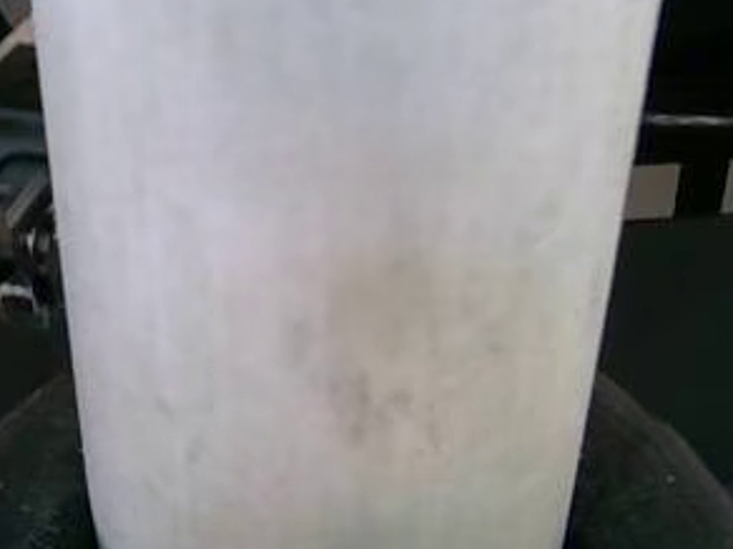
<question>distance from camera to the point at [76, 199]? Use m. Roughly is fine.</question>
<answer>0.06 meters.</answer>
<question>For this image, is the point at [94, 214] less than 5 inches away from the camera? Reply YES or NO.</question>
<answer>YES.</answer>
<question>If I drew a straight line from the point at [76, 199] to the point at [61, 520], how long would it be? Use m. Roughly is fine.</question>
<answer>0.02 meters.</answer>
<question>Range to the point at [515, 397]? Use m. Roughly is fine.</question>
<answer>0.06 meters.</answer>
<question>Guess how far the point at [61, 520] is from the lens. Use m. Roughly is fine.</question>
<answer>0.07 meters.</answer>
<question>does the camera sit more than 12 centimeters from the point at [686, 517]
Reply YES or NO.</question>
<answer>NO.</answer>
